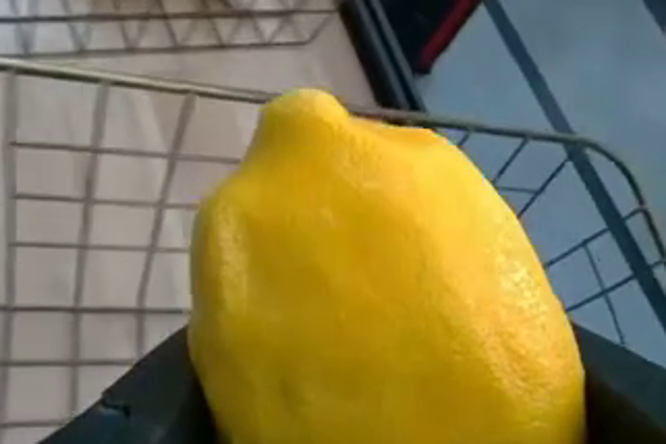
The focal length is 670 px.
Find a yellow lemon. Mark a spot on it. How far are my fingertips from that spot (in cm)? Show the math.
Where the fingertips would meet: at (378, 351), depth ≈ 10.9 cm
Yellow lemon: at (378, 362), depth ≈ 7.5 cm
Forward = object depth - fingertip depth = 7.5 - 10.9 = -3.4 cm
Right of the fingertips ≈ -0.3 cm
Down from the fingertips ≈ -0.5 cm
Total distance = √(forward² + right² + down²) = √((-3.4)² + (-0.3)² + (-0.5)²) = 3.4 cm
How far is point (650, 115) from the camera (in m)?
2.034
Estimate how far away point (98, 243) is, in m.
0.316
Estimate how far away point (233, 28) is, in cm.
41.8
